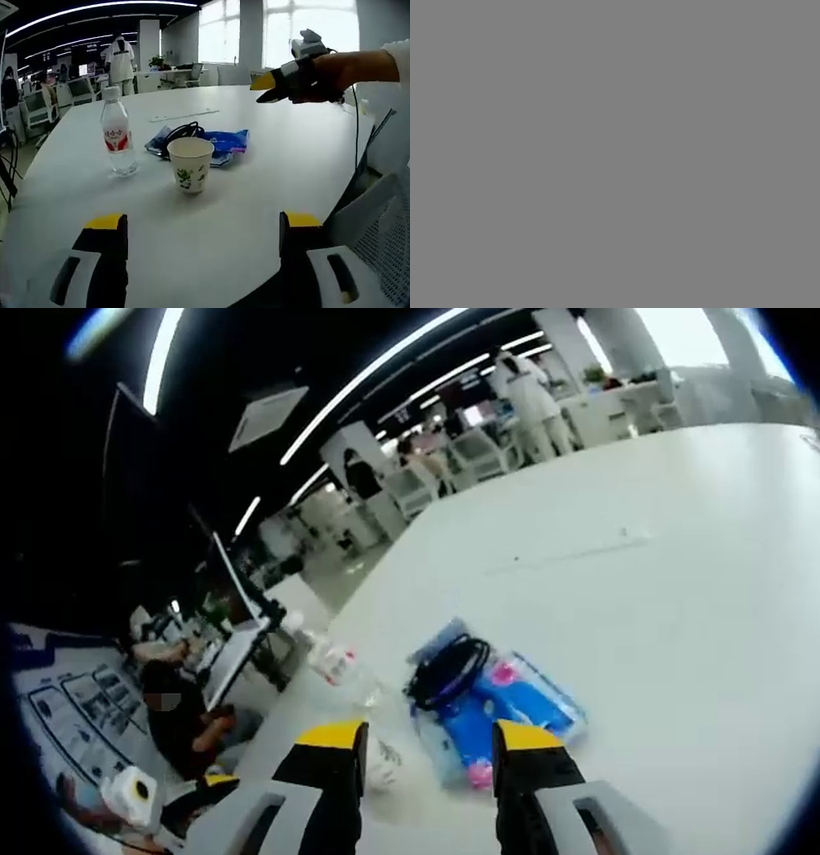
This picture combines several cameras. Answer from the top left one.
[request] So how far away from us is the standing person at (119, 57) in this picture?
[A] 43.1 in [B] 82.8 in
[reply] [B] 82.8 in
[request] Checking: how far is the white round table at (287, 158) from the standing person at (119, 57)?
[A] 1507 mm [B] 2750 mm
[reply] [B] 2750 mm
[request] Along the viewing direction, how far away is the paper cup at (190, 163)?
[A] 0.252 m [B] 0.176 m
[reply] [A] 0.252 m
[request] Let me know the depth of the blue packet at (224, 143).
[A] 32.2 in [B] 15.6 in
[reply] [B] 15.6 in
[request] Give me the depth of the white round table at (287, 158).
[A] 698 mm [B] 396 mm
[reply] [B] 396 mm
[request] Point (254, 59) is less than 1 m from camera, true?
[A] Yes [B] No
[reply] [B] No
